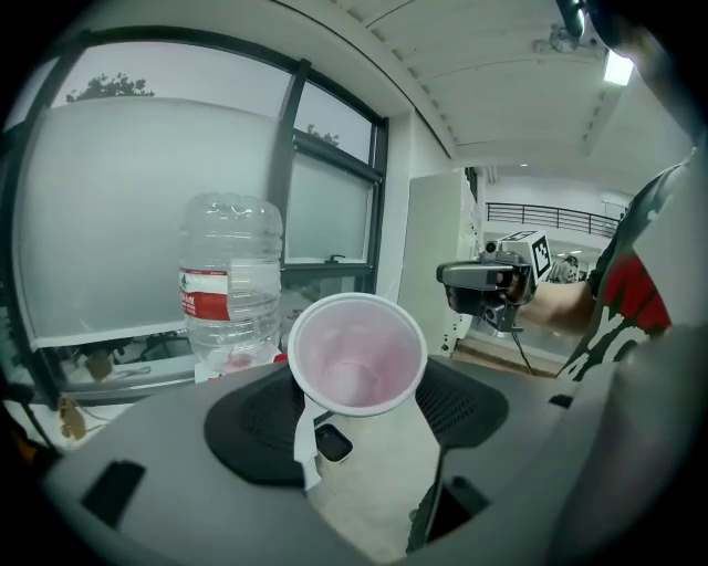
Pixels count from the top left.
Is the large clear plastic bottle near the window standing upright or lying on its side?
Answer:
It is not lying on its side; it stands vertically.
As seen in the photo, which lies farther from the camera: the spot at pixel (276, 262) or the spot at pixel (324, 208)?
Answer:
The spot at pixel (324, 208).
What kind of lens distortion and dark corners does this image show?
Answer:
Fisheye, with black corners
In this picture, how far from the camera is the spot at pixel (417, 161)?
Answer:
125.7 centimetres.
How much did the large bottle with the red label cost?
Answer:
The photo can't show what the bottle cost.
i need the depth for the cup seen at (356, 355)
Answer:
10.7 centimetres.
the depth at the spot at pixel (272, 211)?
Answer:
34.2 centimetres.
